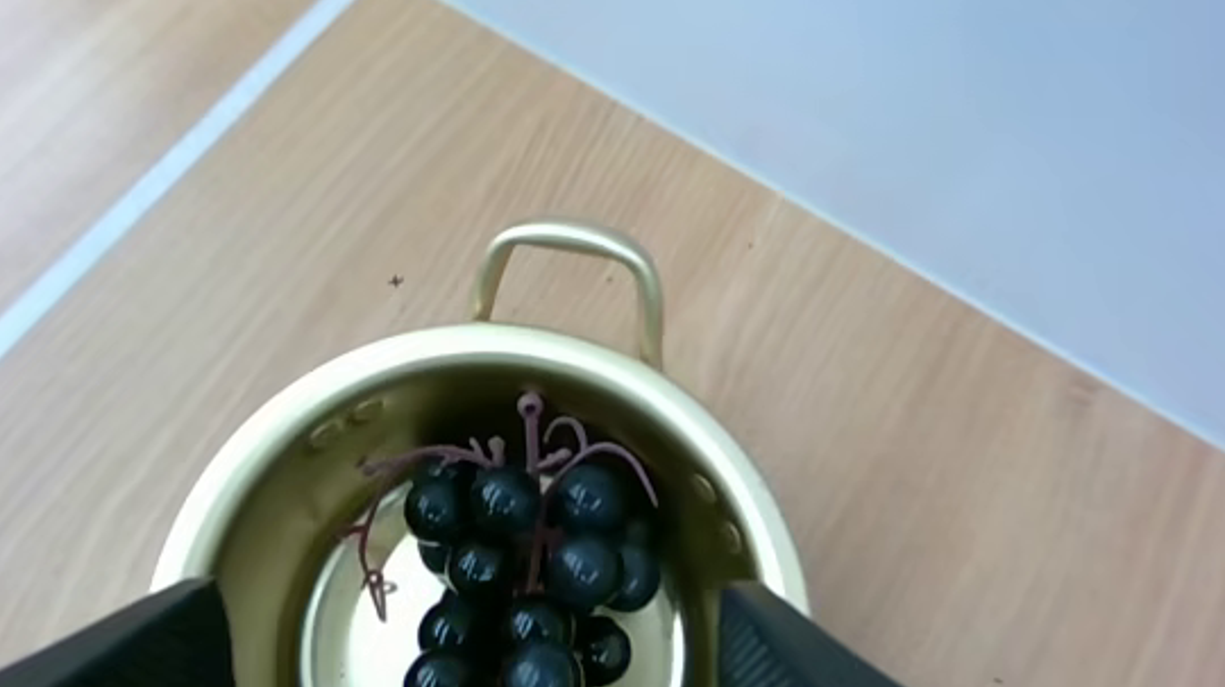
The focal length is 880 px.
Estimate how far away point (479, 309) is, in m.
0.256
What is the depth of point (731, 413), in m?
0.315
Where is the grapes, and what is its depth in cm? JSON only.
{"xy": [520, 679], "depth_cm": 22.0}
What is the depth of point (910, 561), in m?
0.298
